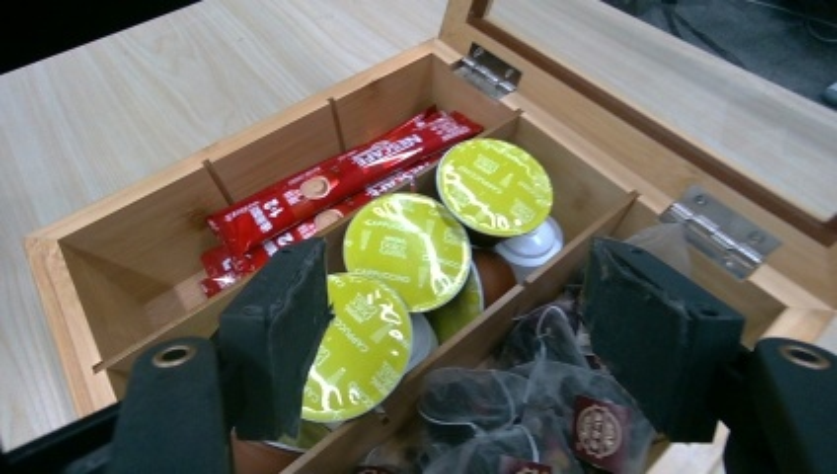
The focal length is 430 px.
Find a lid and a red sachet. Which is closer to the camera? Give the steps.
Lid: at (405, 241), depth ≈ 17.8 cm
Red sachet: at (312, 190), depth ≈ 21.1 cm
Comparison: 17.8 < 21.1
Closer: lid
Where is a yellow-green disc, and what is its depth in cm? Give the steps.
Location: (492, 178)
Edges: (454, 146), (533, 225)
Size in the image = √((533 - 454)² + (225 - 146)²) = 112 px
Real size ≈ 5.2 cm
Depth = focal length × real size / size in the image = 430 × 5.2 / 112 = 20.0 cm
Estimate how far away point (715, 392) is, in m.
0.07
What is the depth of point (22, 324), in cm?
23.8
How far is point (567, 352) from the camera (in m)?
0.17
